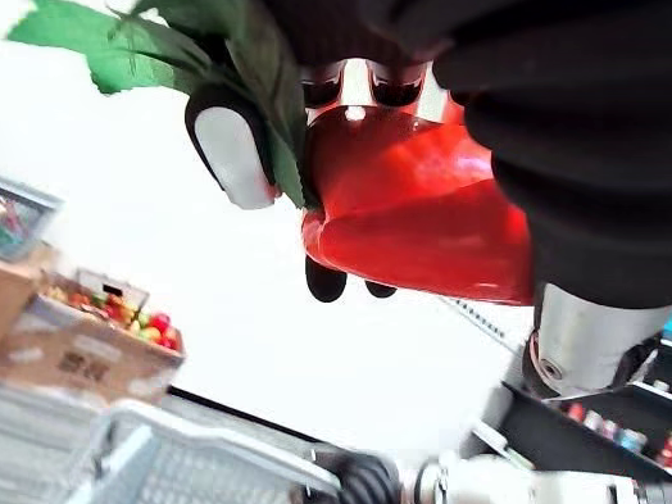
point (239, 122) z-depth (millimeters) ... 97
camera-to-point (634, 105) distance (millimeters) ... 47
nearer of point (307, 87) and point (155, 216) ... point (307, 87)
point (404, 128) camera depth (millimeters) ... 111
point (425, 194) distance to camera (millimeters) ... 98
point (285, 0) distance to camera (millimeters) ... 70
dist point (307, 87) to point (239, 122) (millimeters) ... 35
